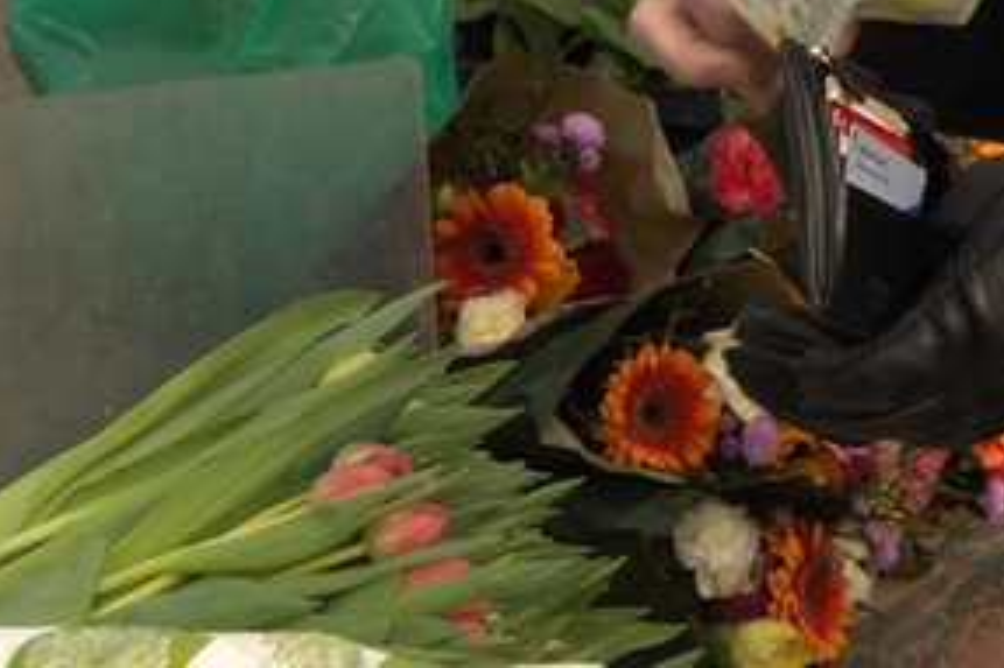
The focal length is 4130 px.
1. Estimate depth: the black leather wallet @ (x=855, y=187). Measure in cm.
152.5
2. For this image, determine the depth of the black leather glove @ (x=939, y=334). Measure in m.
1.494
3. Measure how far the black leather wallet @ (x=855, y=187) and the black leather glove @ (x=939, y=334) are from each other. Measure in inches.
2.7
